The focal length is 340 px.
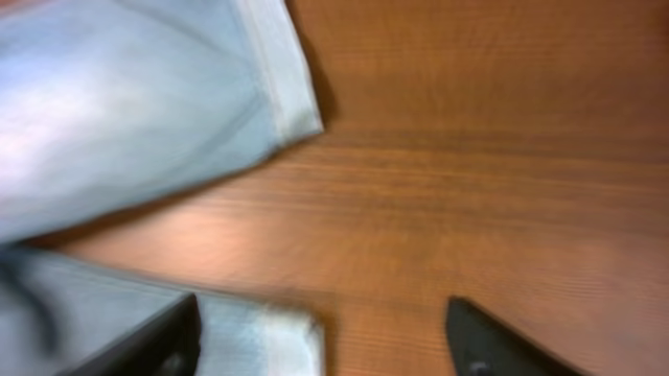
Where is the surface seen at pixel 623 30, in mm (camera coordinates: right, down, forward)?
(182, -97, 209)

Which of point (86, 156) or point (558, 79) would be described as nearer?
point (558, 79)

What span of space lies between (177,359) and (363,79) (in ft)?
0.676

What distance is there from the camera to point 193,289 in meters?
0.234

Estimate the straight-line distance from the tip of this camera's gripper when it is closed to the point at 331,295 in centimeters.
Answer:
12.5

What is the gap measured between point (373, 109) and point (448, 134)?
53 mm

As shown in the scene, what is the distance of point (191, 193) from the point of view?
24.9 centimetres

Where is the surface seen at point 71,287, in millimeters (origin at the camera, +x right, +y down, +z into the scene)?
(-197, 77, 254)

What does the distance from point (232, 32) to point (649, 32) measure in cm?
28.1

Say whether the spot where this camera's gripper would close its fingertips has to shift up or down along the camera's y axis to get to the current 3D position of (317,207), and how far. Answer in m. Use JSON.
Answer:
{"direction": "up", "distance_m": 0.021}

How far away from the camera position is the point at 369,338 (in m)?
0.206

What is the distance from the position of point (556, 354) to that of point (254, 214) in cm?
19.9

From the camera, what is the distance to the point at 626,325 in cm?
18.1

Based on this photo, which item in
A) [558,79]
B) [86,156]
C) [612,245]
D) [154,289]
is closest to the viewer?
[612,245]

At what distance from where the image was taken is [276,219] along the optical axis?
0.760ft

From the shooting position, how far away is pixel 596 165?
0.652 feet

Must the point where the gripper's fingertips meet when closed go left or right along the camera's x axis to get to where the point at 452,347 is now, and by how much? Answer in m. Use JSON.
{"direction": "right", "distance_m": 0.032}

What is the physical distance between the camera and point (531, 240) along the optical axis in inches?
7.80

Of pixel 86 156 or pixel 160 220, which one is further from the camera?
pixel 86 156

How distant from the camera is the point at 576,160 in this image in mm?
201

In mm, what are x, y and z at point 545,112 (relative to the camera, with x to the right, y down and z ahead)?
(133, -46, 210)

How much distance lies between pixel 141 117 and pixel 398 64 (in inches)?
8.04

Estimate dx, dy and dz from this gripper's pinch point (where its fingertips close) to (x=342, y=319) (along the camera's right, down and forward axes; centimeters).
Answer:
(0.7, 4.8, 11.6)

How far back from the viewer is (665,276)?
182 millimetres

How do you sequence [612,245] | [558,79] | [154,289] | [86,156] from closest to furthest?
[612,245] < [558,79] < [154,289] < [86,156]

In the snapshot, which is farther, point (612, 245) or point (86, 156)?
point (86, 156)

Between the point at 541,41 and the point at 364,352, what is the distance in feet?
0.748
